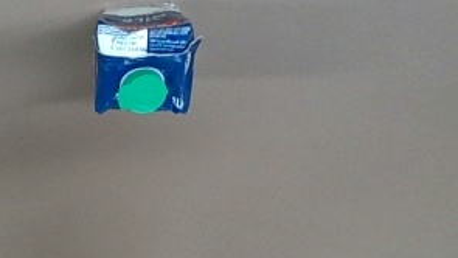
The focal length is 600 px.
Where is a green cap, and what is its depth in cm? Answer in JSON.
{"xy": [142, 94], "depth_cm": 42.0}
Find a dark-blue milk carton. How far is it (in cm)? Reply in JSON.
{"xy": [145, 42], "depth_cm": 41.6}
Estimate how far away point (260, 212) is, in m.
0.664
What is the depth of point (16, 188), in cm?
66.0
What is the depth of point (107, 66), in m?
0.420
